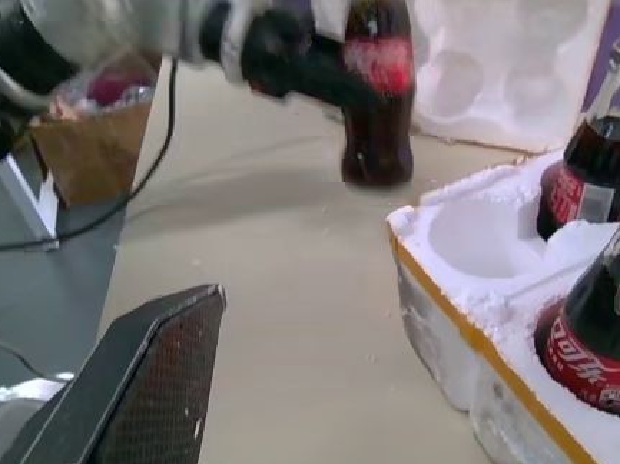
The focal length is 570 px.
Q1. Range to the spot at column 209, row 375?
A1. ~9.1 cm.

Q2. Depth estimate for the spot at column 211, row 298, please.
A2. ~9.6 cm.

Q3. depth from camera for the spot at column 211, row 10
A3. ~41.1 cm.

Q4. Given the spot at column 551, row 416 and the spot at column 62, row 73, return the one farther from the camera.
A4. The spot at column 62, row 73.

